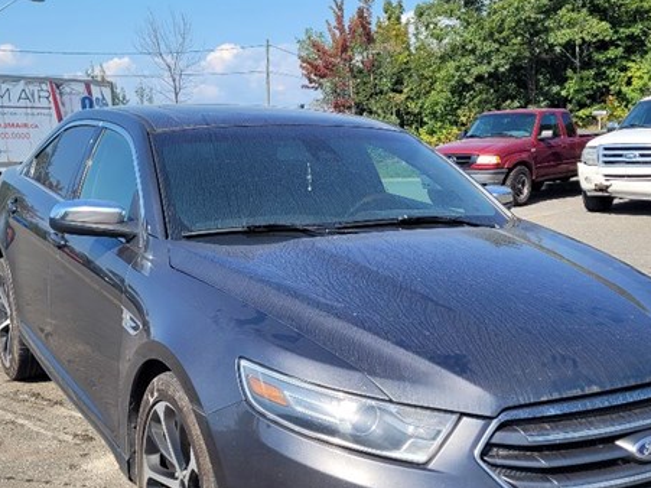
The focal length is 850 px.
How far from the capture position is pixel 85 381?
3677 millimetres

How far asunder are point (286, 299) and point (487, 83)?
29653mm

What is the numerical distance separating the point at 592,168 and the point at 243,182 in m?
11.3

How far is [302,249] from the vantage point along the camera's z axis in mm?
3075

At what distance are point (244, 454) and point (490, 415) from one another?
2.22ft

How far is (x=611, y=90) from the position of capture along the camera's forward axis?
29.3m

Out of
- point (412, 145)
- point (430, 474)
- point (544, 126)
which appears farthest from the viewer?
point (544, 126)

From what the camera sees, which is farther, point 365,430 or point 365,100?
point 365,100

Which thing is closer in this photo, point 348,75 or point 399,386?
point 399,386

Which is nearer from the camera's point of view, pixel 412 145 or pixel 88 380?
pixel 88 380

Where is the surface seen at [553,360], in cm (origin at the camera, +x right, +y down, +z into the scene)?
(62, 32, 231)

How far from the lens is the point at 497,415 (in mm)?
2142

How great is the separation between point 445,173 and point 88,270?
177 cm

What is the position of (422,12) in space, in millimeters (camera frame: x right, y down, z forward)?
(3598, -8593, 31948)

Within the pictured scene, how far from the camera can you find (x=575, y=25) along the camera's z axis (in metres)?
28.5

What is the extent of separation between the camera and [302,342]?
2346 millimetres

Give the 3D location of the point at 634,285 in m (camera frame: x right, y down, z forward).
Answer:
(1.11, 0.15, 3.04)

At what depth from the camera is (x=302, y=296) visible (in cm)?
260

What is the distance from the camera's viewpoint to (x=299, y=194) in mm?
3542

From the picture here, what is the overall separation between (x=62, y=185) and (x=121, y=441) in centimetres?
181

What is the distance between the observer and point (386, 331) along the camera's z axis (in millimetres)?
2395

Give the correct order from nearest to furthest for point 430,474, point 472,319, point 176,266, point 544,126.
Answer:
1. point 430,474
2. point 472,319
3. point 176,266
4. point 544,126

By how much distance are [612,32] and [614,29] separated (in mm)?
462
